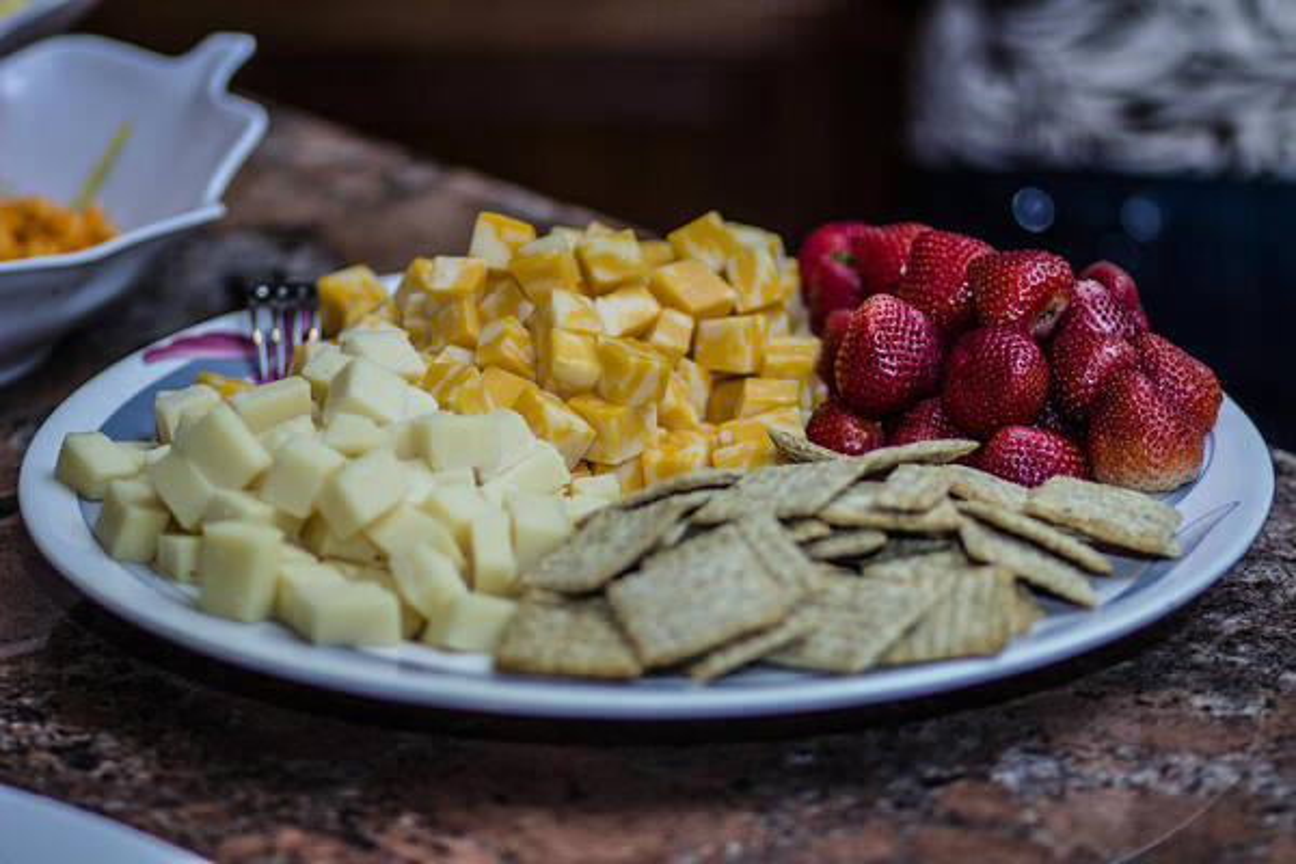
Q: The pile of cracker at (819, 564) — depth (inches)? Roughly is fine.
A: 22 inches
Q: depth from camera for the pile of white cheese cube at (338, 504)
Measure in inches. Roughly is fine.
A: 22 inches
Q: Work out how far the square cracker at (783, 491) is from the camera's viewpoint. Measure in inches. Roughly is fine.
A: 23 inches
Q: Distance from camera: which is greater, the pile of yellow cheese cube at (605, 338) or the toasted cracker at (696, 599)?
A: the pile of yellow cheese cube
Q: Find which of the surface at (1184, 564) and the surface at (584, 275) lies farther from the camera.
A: the surface at (584, 275)
